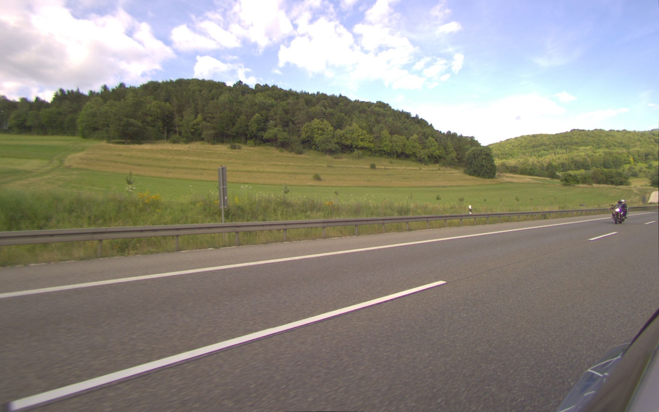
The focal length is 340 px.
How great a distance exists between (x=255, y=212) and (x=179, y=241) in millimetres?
5881

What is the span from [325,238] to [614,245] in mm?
10321

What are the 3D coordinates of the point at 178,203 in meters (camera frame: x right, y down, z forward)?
(-7.17, 0.06, 16.73)

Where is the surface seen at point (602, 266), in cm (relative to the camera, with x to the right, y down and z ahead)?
(646, 146, 794)

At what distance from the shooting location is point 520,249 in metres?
10.7

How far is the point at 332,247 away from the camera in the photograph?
11033mm

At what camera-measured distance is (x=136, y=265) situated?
7.78m

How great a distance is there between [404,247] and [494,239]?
16.5 feet

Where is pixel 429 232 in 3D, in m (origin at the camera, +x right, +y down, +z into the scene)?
(5.00, 1.42, 16.37)

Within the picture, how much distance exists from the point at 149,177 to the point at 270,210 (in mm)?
70768

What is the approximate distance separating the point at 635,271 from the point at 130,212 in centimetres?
1632

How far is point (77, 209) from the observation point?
12828 mm

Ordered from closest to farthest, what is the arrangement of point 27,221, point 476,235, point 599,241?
point 27,221 → point 599,241 → point 476,235

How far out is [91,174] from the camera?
67.4 metres

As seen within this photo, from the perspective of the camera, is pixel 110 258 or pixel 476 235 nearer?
pixel 110 258

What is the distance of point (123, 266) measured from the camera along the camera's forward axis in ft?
24.9

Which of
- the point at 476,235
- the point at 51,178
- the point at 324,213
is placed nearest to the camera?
the point at 476,235

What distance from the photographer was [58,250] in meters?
9.36

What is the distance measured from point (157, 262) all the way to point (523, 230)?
1755 centimetres

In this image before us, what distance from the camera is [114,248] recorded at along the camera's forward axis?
35.2ft

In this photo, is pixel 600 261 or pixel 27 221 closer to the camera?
pixel 600 261

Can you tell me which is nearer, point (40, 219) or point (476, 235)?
point (40, 219)

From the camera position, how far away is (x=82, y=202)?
14.0 m
